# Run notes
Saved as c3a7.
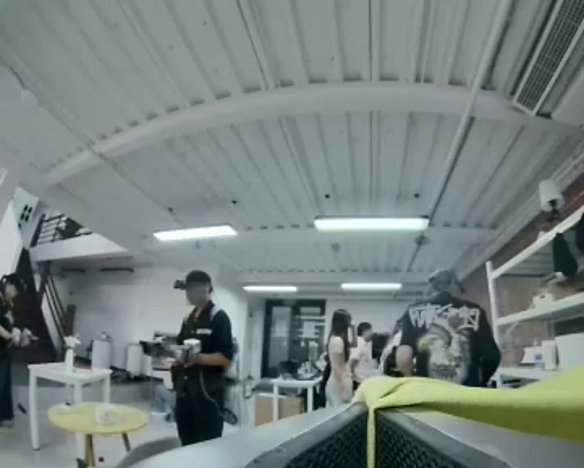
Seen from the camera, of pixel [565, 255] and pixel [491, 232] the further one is pixel [491, 232].
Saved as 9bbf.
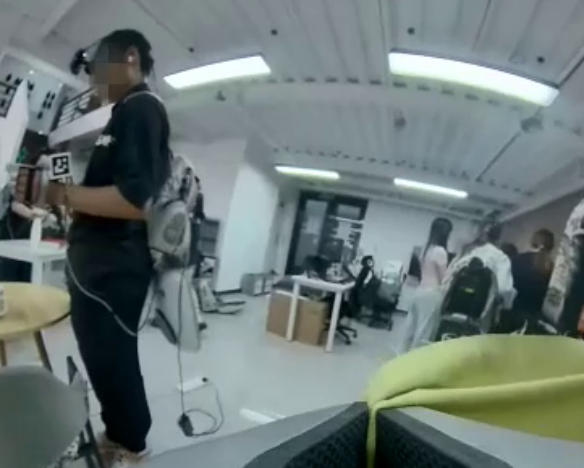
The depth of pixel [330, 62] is 224 centimetres.
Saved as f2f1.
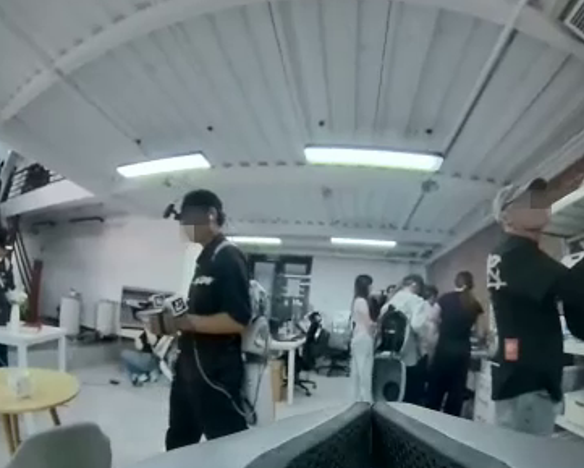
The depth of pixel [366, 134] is 237 centimetres.
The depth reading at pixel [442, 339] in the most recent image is 178 centimetres.
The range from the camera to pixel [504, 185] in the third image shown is 243 centimetres.
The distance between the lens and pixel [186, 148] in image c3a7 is 244 centimetres.
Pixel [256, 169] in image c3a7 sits 262 centimetres from the camera.
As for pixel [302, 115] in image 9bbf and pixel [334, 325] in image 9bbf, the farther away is pixel [302, 115] in image 9bbf.
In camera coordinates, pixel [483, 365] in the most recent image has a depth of 168 centimetres.
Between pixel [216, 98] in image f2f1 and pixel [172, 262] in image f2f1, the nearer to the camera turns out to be pixel [216, 98] in image f2f1.
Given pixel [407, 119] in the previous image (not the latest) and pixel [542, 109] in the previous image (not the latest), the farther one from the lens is pixel [407, 119] in the previous image (not the latest).
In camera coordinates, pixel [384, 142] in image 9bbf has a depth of 345 centimetres.
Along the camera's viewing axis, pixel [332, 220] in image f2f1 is 470 centimetres out.
